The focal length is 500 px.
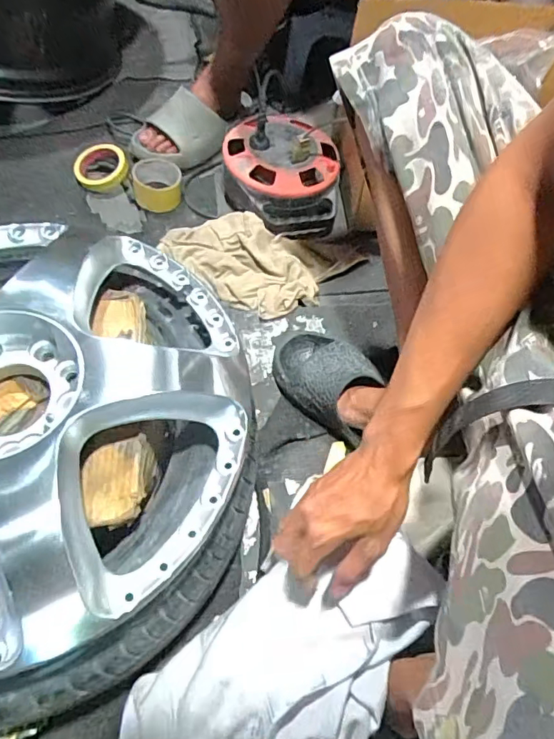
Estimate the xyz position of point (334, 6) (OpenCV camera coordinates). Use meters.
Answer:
(0.099, -0.624, 0.870)

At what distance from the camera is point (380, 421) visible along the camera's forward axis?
0.427m

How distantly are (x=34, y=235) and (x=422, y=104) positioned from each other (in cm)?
42.5

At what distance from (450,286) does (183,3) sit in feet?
4.073

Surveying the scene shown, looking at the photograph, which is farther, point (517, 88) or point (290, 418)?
point (290, 418)

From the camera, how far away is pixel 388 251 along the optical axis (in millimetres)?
576

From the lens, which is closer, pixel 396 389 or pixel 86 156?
pixel 396 389

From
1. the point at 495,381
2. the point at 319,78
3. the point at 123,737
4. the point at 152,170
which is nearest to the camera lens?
the point at 495,381

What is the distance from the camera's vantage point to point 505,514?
0.264m

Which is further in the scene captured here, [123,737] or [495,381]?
[123,737]

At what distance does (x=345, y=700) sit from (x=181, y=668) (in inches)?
6.63

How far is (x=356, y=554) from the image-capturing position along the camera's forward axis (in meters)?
0.435

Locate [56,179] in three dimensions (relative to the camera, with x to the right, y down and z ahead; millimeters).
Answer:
(-404, -349, 925)

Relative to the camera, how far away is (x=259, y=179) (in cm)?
83.5

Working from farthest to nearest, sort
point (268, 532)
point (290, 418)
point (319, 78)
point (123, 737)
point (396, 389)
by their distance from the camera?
point (319, 78) > point (290, 418) > point (268, 532) > point (123, 737) > point (396, 389)

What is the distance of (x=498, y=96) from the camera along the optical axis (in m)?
0.431

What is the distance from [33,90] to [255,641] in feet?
3.284

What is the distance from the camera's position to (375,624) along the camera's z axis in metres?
0.482

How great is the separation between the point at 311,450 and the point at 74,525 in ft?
1.163

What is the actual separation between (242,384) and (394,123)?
317mm

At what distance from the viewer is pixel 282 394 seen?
715mm

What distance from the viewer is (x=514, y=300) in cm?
36.2

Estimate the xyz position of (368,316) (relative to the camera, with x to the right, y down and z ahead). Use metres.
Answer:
(0.145, -0.084, 0.796)
